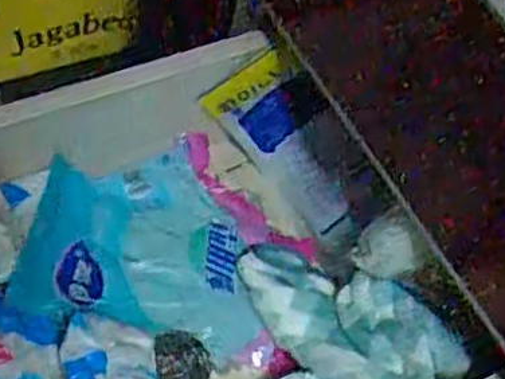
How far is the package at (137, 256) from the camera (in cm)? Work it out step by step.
Edges: (6, 295), (248, 295)
Physical size ≈ 21.1 cm
Size in the image = 248 − 6 = 242 px
Focal length ≈ 860 px
Distance from the camera = focal length × physical size ÷ size in the image = 860 × 21.1 ÷ 242 = 75.0 cm
